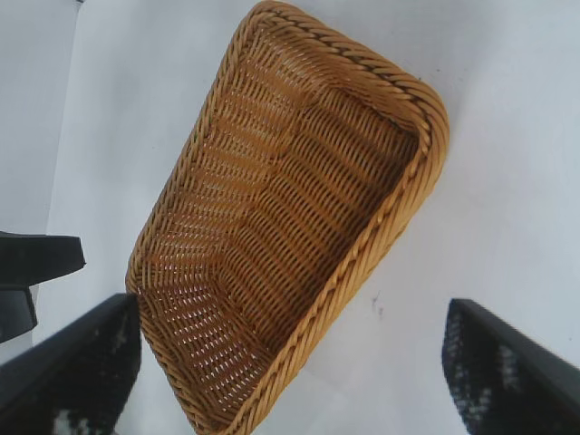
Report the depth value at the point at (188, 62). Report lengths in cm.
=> about 48.0 centimeters
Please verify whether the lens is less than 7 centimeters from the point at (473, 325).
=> no
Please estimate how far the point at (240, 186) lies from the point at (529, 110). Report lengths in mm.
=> about 219 millimeters
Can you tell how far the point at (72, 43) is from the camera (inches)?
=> about 25.4 inches
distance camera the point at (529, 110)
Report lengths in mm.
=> about 276 millimeters
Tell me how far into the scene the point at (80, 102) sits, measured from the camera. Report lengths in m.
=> about 0.628 meters
